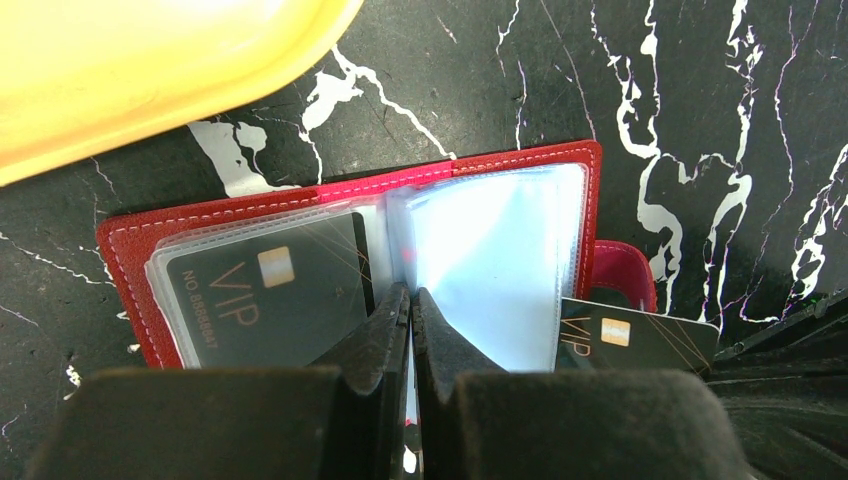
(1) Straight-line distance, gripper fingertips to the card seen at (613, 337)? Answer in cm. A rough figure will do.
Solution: 7
